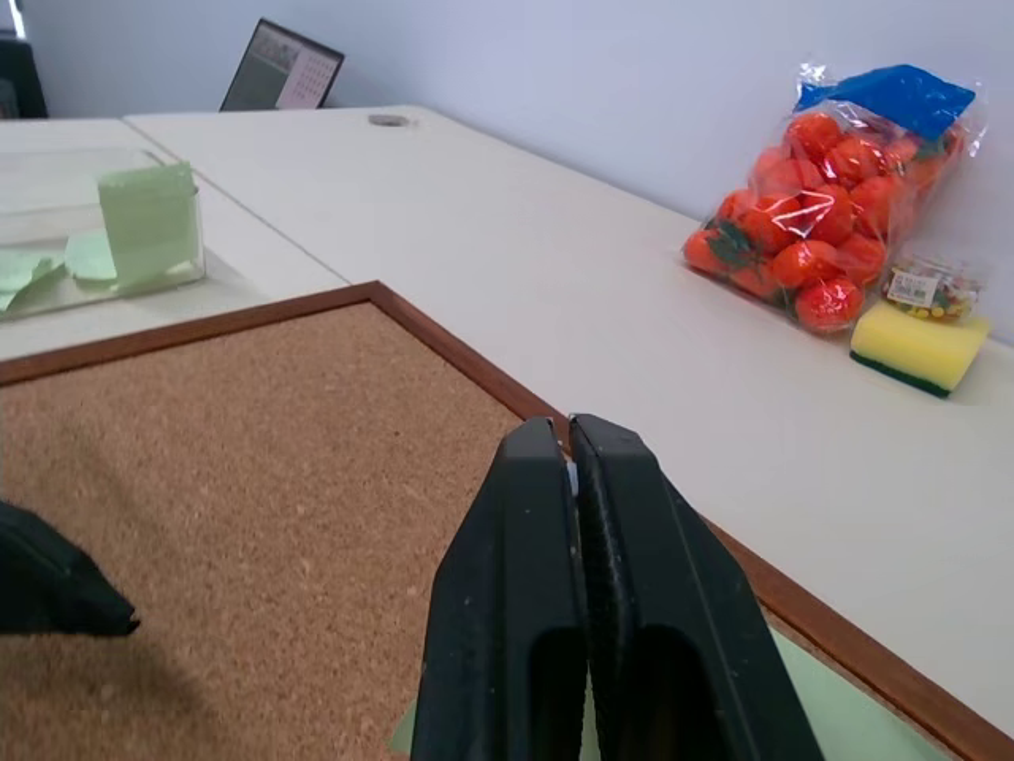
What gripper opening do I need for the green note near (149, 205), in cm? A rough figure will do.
~5 centimeters
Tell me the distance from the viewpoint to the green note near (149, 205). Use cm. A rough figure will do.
~34 centimeters
